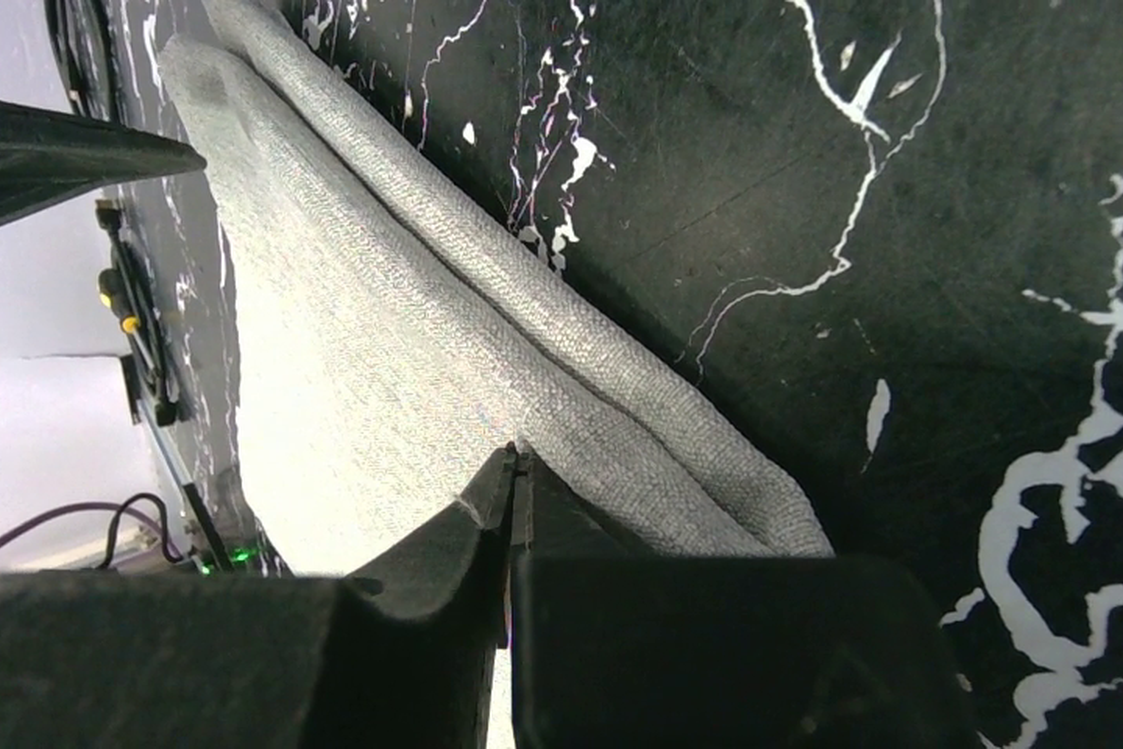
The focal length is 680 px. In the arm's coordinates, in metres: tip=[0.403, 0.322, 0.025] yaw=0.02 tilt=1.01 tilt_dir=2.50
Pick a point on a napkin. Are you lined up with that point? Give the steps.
Napkin: at (359, 345)
Where the gripper would land if lowered vertically: (544, 451)
Offset right in the picture ≈ -0.081 m
Offset up in the picture ≈ 0.009 m
Picture right, in the arm's axes = (cos(yaw), sin(yaw)) = (cos(0.02), sin(0.02)) = (1.000, 0.020)
Picture up, in the arm's axes = (-sin(yaw), cos(yaw)) = (-0.020, 1.000)
Move = offset right × picture right + offset up × picture up = -0.081 × (1.000, 0.020) + 0.009 × (-0.020, 1.000) = (-0.081, 0.007) m
Target = tip + move = (0.403, 0.322) + (-0.081, 0.007) = (0.322, 0.329) m
Distance to move = √((-0.081)² + 0.007²) = 0.081 m
Lined up (within 0.02 m)? 0.081 ≥ 0.02, so no
